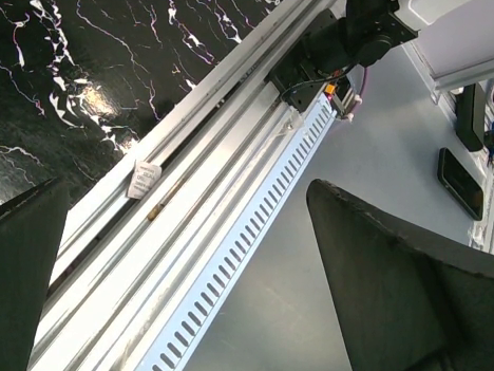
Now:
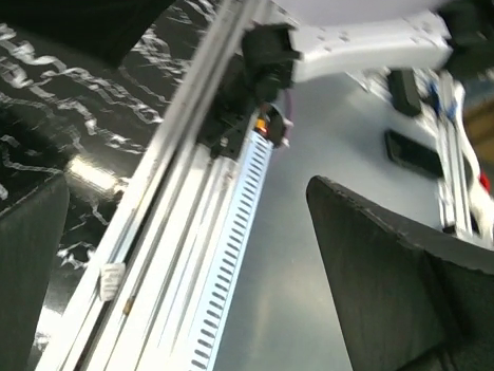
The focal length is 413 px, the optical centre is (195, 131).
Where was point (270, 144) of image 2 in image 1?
[334, 112]
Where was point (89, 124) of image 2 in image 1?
[170, 12]
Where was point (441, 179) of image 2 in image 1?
[478, 219]
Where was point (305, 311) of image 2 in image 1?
[321, 290]
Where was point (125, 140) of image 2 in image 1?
[199, 44]
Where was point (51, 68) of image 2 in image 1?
out of view
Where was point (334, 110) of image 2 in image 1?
[401, 107]
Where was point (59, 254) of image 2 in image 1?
[102, 128]
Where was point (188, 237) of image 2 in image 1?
[233, 168]
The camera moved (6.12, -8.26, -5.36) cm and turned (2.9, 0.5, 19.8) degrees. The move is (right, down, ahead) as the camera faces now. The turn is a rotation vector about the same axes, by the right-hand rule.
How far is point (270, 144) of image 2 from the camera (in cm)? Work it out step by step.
In image 1: (334, 112)
Lens distortion: small
With the camera's turn undone = (334, 112) rotated by (-2.9, -0.5, -19.8) degrees = (319, 88)
Disparity in y = 88 - 144 = -56 px
Pixels from centre = 88 - 131 = -43 px
Depth = (focal length * move down - pixels from centre * move ahead) / disparity = (413 * (-8.26) - (-43) * (-5.36)) / (-56) = (-3411.38 - 230.48) / (-56) = -3641.86 / (-56) = 65.0 cm
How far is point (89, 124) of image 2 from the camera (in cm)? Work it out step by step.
In image 1: (170, 12)
Lens distortion: small
With the camera's turn undone = (170, 12) rotated by (-2.9, -0.5, -19.8) degrees = (132, 50)
Disparity in y = 50 - 124 = -74 px
Pixels from centre = 50 - 131 = -81 px
Depth = (focal length * move down - pixels from centre * move ahead) / disparity = (413 * (-8.26) - (-81) * (-5.36)) / (-74) = (-3411.38 - 434.16) / (-74) = -3845.54 / (-74) = 52.0 cm
